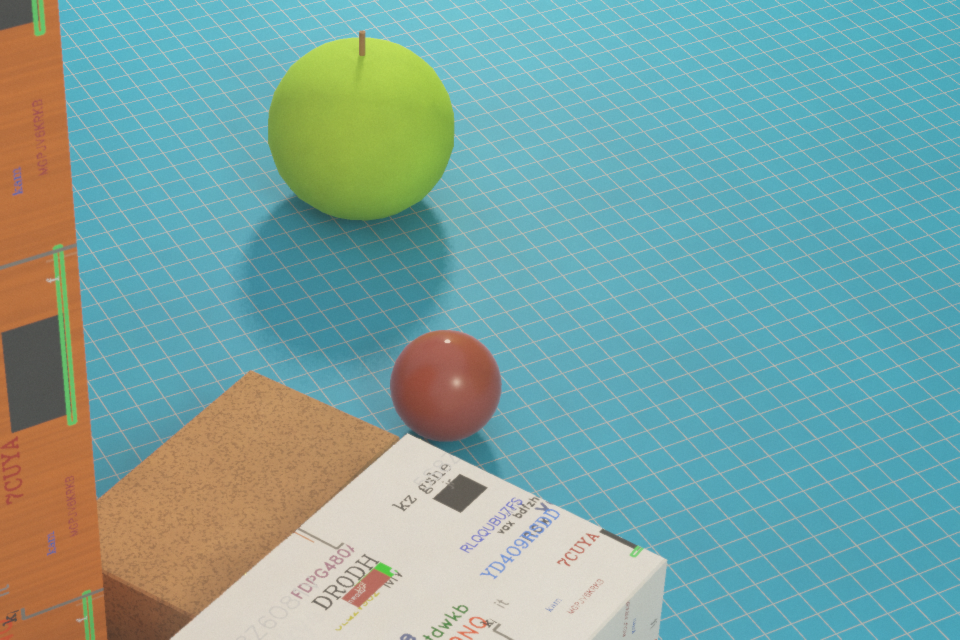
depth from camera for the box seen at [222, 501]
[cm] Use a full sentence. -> From the lens, the box seen at [222, 501] is about 79 centimetres away.
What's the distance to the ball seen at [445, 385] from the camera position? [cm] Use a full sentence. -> The camera depth at the ball seen at [445, 385] is 84 centimetres.
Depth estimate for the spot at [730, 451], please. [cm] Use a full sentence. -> In this image, the depth of the spot at [730, 451] is roughly 87 centimetres.
